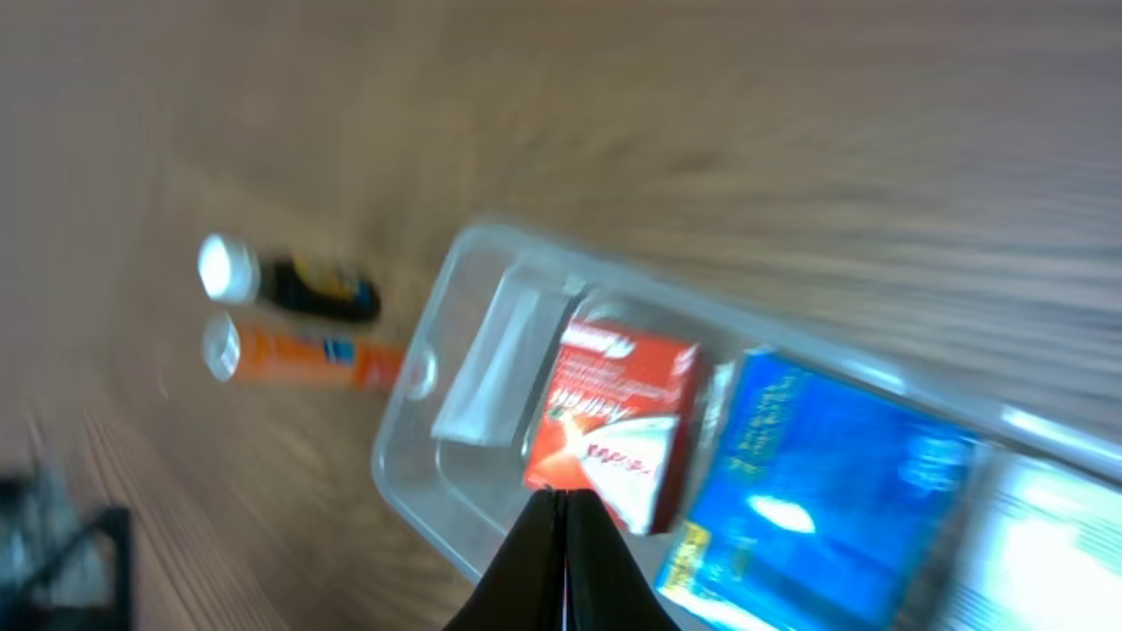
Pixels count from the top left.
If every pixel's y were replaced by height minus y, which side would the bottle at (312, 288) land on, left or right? Left.
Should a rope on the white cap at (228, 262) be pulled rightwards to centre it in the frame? Yes.
